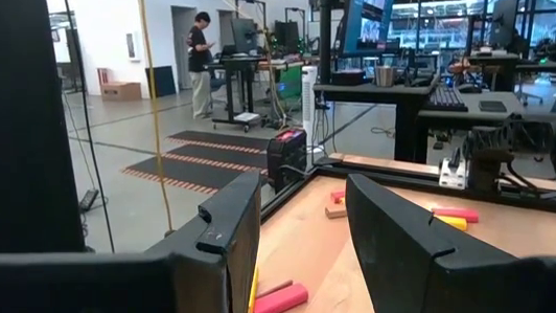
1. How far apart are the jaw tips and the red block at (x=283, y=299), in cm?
About 37.3 centimeters.
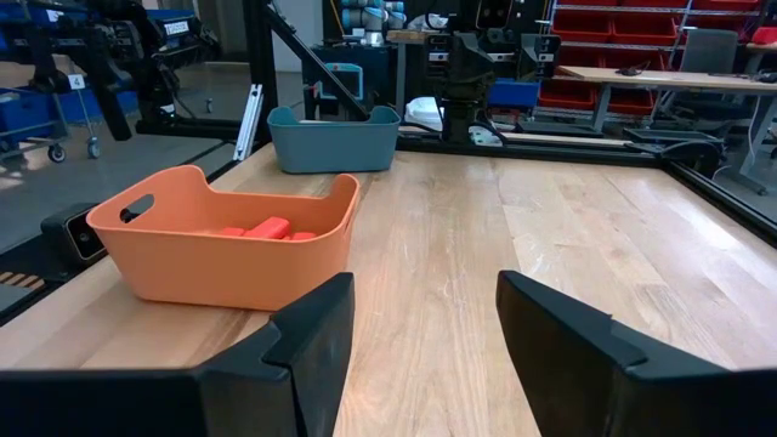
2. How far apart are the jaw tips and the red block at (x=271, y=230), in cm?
About 30.7 centimeters.
